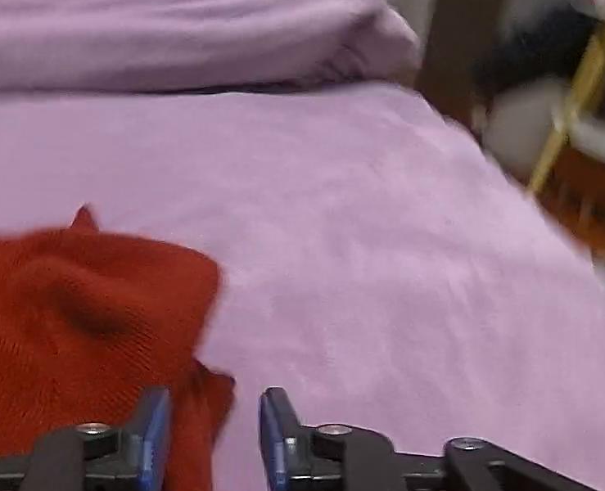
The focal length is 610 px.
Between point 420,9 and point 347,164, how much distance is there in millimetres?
3535

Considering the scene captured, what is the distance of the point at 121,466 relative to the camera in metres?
0.09

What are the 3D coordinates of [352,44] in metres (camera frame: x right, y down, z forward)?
(0.072, -0.268, 0.789)

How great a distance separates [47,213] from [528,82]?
2.07m

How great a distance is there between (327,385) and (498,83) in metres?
2.14

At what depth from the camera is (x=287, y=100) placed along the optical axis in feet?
2.24

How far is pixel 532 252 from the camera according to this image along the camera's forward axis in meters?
0.43

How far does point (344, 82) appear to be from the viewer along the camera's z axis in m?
0.82

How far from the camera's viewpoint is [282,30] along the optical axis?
689 millimetres

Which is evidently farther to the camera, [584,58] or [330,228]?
[584,58]

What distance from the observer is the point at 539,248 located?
1.469 ft

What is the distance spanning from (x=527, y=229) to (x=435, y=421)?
0.867ft

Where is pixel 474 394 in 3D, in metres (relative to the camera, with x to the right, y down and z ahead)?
(0.086, 0.072, 0.288)

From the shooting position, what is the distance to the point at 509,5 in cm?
283.7

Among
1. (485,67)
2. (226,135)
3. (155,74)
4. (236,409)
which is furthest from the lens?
(485,67)

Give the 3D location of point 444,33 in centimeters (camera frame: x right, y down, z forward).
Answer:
(88.6, -126.4, 347.7)

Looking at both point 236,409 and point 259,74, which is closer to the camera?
point 236,409

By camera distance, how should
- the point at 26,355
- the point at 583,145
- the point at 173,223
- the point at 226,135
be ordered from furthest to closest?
the point at 583,145
the point at 226,135
the point at 173,223
the point at 26,355

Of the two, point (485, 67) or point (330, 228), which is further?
point (485, 67)

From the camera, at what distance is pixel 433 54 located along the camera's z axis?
365.5 cm

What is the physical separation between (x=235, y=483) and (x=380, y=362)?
10.7 cm

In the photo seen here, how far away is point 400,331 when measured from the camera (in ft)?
1.07

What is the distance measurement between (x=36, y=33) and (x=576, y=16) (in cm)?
196.3
